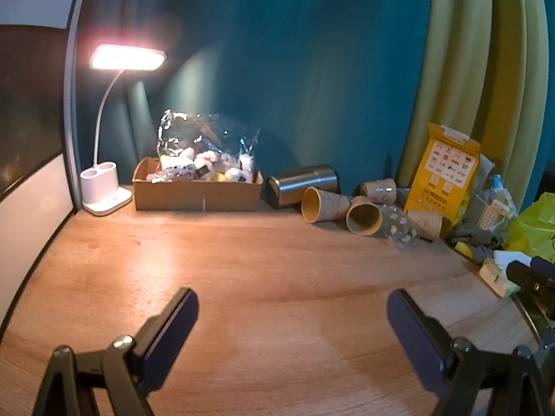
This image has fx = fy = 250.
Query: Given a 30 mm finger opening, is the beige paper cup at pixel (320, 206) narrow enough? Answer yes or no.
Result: no
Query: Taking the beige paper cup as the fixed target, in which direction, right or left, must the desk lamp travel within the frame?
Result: right
